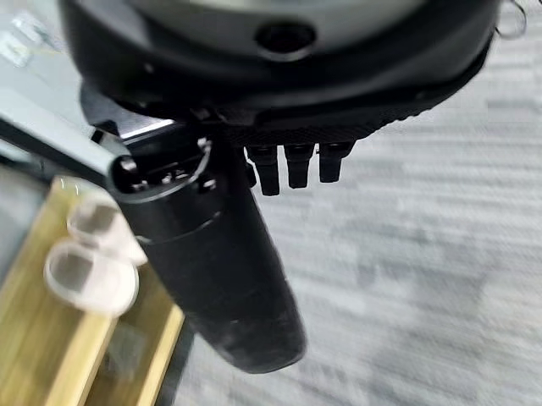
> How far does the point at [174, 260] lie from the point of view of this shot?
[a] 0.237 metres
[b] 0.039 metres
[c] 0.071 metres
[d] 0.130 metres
[c] 0.071 metres
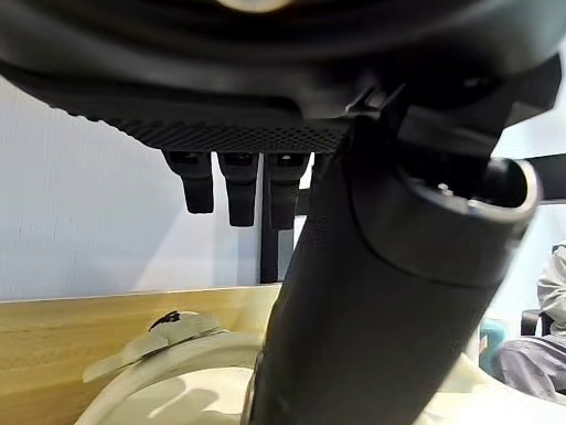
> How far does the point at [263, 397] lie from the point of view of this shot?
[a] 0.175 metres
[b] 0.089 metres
[b] 0.089 metres
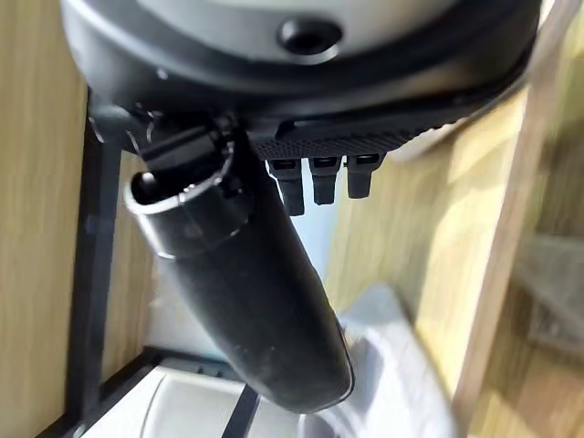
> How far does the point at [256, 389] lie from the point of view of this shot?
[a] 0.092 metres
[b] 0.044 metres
[a] 0.092 metres
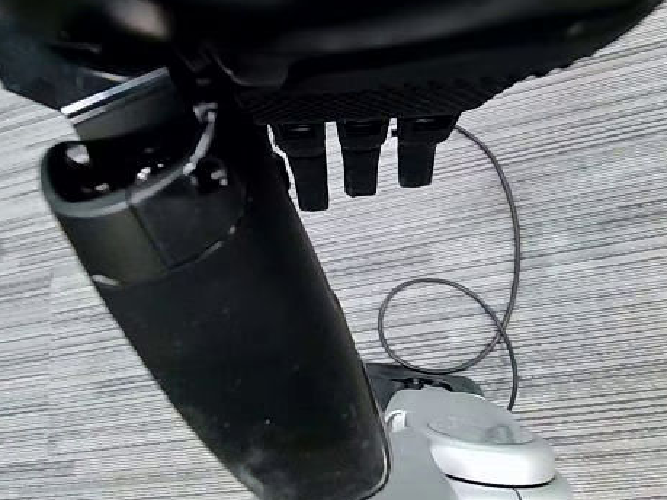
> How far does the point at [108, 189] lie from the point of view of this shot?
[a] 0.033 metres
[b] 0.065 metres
[b] 0.065 metres
